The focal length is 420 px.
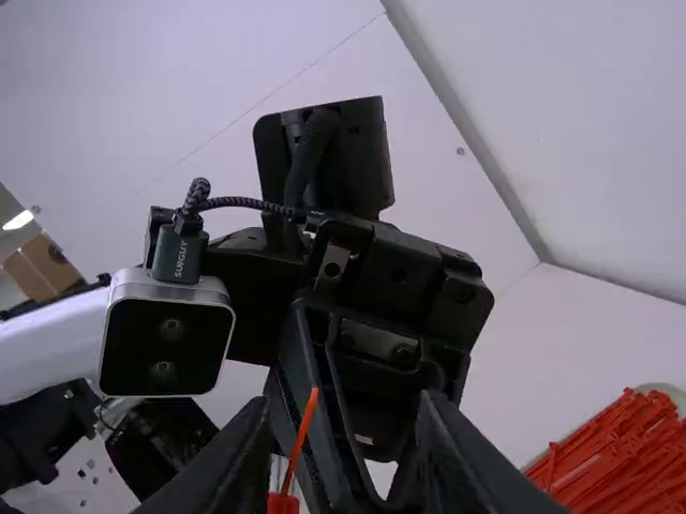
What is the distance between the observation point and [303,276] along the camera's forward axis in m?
0.168

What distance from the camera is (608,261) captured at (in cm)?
73.1

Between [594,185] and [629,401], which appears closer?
[629,401]

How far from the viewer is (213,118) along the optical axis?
31.47 inches

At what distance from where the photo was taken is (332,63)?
0.808m

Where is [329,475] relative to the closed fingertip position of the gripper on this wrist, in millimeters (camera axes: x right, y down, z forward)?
(-4, 20, 13)

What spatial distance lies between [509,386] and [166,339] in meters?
0.631

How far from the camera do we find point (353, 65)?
813mm

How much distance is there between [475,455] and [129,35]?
920mm

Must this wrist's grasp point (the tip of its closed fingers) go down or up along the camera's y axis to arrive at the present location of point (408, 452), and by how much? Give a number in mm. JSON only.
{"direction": "down", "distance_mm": 27}

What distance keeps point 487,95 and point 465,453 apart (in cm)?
81.3

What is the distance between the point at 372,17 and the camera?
80.1cm

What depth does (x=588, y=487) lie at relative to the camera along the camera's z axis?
442 millimetres

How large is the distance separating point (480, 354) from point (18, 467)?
2.228ft

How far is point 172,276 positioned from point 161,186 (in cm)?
73.8

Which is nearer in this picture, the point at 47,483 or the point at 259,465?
the point at 259,465

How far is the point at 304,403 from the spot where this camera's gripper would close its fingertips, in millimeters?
36

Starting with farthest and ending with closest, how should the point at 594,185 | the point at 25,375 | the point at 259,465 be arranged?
the point at 594,185
the point at 25,375
the point at 259,465

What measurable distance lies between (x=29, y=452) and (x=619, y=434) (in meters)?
0.574

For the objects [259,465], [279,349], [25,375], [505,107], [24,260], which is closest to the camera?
[259,465]

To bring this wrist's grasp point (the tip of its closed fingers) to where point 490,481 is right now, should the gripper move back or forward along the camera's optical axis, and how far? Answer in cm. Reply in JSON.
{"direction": "back", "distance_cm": 3.7}

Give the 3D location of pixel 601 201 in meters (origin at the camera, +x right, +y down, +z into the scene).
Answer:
(0.402, -0.094, 0.651)

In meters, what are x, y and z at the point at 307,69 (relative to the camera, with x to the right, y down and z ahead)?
(-0.072, -0.371, 0.804)

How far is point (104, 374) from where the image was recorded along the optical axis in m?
0.144

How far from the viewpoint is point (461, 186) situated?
87.7 centimetres

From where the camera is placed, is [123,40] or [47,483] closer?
[47,483]

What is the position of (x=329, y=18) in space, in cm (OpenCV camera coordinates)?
(-2.8, -46.2, 79.2)
